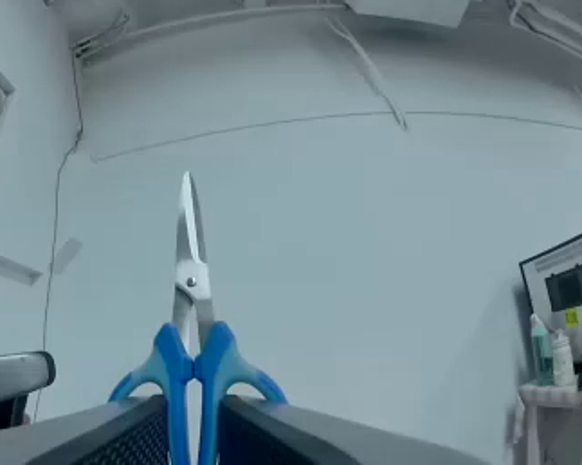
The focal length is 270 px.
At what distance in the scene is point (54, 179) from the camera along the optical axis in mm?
952

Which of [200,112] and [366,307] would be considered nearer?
[366,307]

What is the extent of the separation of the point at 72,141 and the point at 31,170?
41.9cm

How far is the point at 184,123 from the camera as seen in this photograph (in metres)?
1.302

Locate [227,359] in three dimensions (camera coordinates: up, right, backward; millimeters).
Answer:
(-51, -23, -100)

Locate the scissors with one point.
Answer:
[191,334]

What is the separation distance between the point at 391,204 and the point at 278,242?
1.781 ft

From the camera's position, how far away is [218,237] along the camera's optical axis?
42.61 inches

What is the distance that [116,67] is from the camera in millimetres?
1426

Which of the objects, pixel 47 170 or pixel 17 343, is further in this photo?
pixel 47 170

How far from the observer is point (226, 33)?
1.631 meters

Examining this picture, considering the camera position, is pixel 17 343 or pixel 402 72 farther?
pixel 402 72

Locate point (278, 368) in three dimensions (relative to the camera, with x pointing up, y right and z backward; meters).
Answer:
(-0.483, -0.024, -0.917)

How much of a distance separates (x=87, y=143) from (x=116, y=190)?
0.424 metres

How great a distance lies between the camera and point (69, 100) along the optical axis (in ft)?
3.743

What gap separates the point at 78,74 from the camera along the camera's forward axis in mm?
1263

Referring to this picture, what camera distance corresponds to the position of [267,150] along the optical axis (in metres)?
1.287

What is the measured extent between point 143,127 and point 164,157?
270 mm
